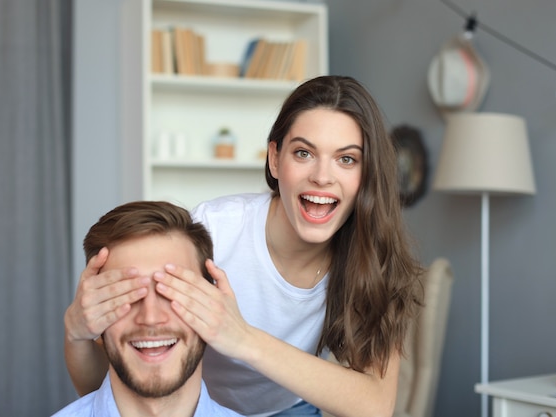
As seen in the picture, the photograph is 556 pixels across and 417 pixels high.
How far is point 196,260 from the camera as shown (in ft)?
5.32

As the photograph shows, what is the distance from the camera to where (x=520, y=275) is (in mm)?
3061

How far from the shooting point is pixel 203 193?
167 inches

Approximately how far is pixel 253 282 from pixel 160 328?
0.47 metres

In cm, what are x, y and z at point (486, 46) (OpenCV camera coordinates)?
(80, -62, 325)

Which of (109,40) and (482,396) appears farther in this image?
(109,40)

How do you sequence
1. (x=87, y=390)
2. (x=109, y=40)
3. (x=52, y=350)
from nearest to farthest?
(x=87, y=390), (x=52, y=350), (x=109, y=40)

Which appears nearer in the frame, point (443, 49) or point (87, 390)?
point (87, 390)

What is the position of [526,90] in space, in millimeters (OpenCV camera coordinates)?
(892, -424, 3040)

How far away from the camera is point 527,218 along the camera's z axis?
302 centimetres

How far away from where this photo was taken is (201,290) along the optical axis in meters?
1.48

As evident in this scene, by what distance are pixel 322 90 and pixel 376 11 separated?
2416 mm

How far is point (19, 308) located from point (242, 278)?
5.89ft

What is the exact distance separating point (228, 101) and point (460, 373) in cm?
179

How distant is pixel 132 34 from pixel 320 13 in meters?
0.92

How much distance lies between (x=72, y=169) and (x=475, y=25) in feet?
6.09

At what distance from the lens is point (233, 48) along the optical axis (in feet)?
14.2

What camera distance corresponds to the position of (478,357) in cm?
329

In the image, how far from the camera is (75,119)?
4.10 meters

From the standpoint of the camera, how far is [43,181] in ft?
11.5

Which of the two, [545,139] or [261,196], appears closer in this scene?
[261,196]

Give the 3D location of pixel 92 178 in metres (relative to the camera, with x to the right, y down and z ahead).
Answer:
(-0.91, -0.15, 4.15)

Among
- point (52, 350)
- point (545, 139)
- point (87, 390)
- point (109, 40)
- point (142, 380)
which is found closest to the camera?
point (142, 380)
